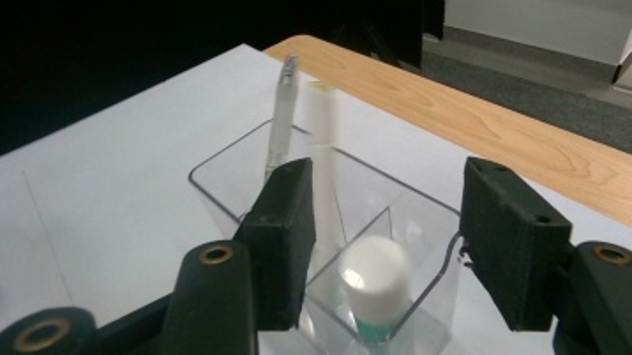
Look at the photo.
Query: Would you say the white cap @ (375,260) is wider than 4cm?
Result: no
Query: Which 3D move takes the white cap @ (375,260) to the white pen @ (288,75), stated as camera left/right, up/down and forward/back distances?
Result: left 4.4cm; up 8.5cm; forward 6.4cm
